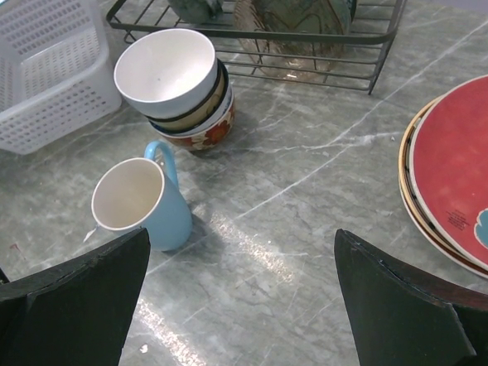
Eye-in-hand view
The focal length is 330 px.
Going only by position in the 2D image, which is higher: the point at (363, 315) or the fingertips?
The fingertips.
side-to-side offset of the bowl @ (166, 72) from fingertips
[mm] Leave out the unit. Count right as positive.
-100
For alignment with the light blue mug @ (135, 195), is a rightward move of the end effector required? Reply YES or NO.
NO.
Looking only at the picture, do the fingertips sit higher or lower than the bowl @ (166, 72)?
Lower.
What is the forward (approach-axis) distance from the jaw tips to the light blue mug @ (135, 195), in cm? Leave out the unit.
16.0
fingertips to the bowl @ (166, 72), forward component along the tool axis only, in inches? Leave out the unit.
11.3
